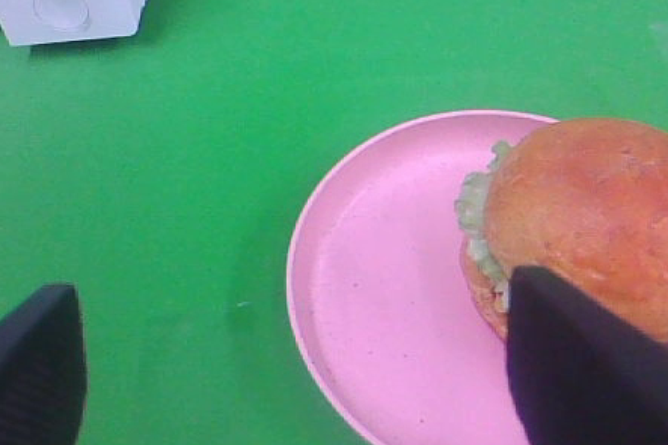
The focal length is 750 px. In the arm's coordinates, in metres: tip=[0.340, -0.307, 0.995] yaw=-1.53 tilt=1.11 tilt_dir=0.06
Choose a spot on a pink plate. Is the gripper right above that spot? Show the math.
Pink plate: at (382, 294)
Spot straight below the gripper: below the picture
Offset right in the picture ≈ 0.048 m
Offset up in the picture ≈ 0.141 m
Picture right, in the arm's axes = (cos(yaw), sin(yaw)) = (cos(-1.53), sin(-1.53)) = (0.041, -0.999)
Picture up, in the arm's axes = (-sin(yaw), cos(yaw)) = (0.999, 0.041)
Move = offset right × picture right + offset up × picture up = 0.048 × (0.041, -0.999) + 0.141 × (0.999, 0.041) = (0.143, -0.042) m
Goal = tip + move = (0.340, -0.307) + (0.143, -0.042) = (0.483, -0.349) m
Distance to move = √(0.143² + (-0.042)²) = 0.149 m
Lined up (within 0.02 m)? 0.149 ≥ 0.02, so no
